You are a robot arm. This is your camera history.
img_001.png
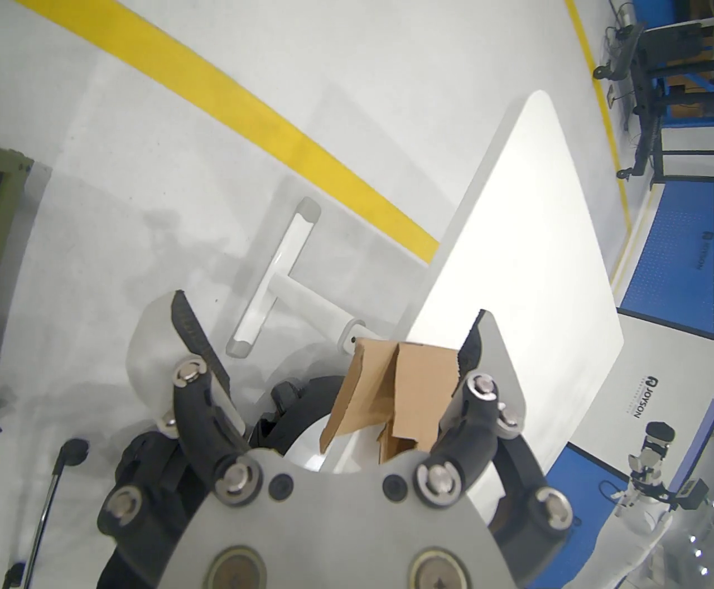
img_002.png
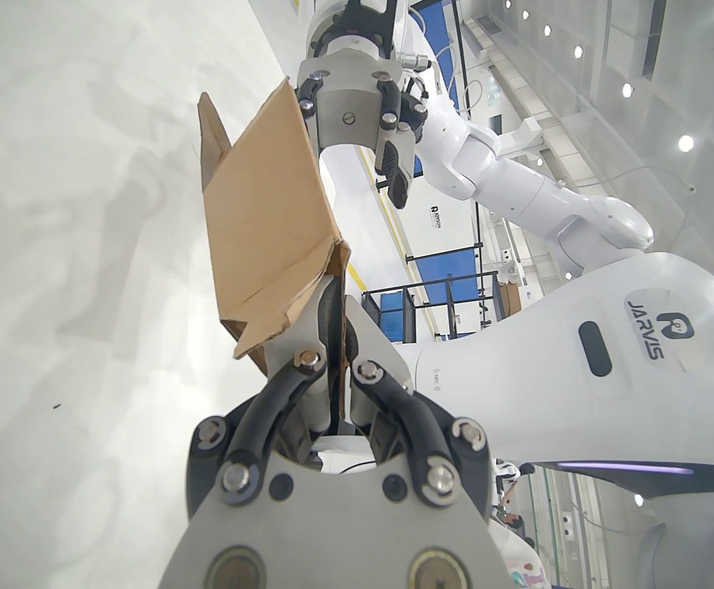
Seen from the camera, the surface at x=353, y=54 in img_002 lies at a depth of 17.2 centimeters.
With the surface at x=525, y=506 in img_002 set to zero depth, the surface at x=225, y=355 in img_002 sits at -380.3 centimeters.
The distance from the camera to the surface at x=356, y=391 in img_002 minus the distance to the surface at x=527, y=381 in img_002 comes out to -27.3 centimeters.
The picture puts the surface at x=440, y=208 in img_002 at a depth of 348.9 centimeters.
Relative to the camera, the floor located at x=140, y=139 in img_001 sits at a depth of 54.0 centimeters.
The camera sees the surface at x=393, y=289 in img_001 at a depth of 104.3 centimeters.
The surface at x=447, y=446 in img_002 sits 6.7 centimeters from the camera.
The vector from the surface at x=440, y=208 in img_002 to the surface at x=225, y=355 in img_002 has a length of 371.5 centimeters.
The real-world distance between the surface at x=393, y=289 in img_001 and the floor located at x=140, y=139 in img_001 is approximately 86.2 centimeters.
